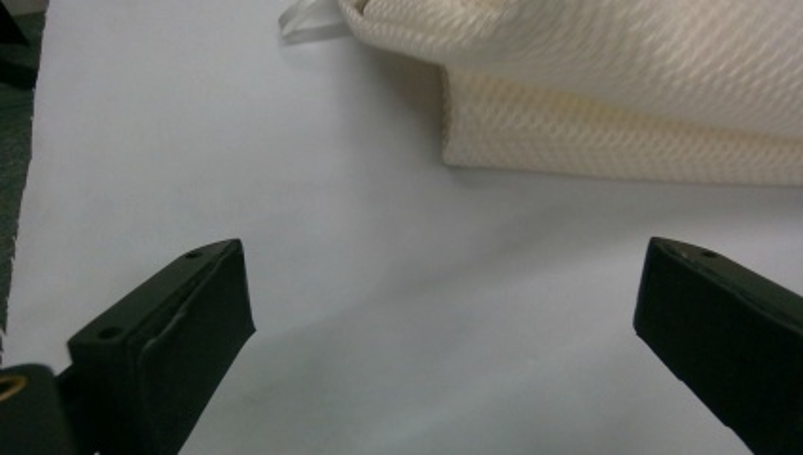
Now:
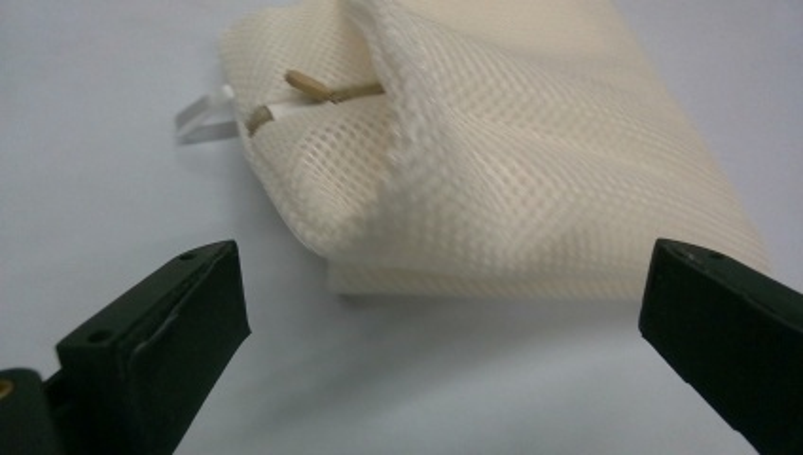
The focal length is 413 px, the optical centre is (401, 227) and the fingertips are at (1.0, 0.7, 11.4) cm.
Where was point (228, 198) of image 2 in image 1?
[335, 91]
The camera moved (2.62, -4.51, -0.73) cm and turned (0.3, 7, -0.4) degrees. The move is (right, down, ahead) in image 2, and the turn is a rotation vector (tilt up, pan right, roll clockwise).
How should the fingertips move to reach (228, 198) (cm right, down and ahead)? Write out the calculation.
Match in image 1: (335, 91)
Lens distortion: small
With the camera's turn undone = (335, 91) rotated by (-0.3, -7, 0.4) degrees = (283, 89)
Shift in y = 89 - 198 = -109 px
Pixels from centre = 89 - 227 = -138 px
Depth = (focal length * move down - pixels from centre * move ahead) / shift = (413 * (-4.51) - (-138) * (-0.73)) / (-109) = (-1862.63 - 100.74) / (-109) = -1963.37 / (-109) = 18.0 cm
Right of the camera = (x - centre x) * depth / focal length = (228 - 401) * 18.0 / 413 = -7.5 cm
Down from the camera = (y - centre y) * depth / focal length = (198 - 227) * 18.0 / 413 = -1.3 cm
From the fingertips = (right, down, depth) - fingertips = (-7.5, -1.3, 18.0) - (1.0, 0.7, 11.4) = (-8.5, -2.0, 6.6) cm
If I closed now, would that point be between the fingertips? no
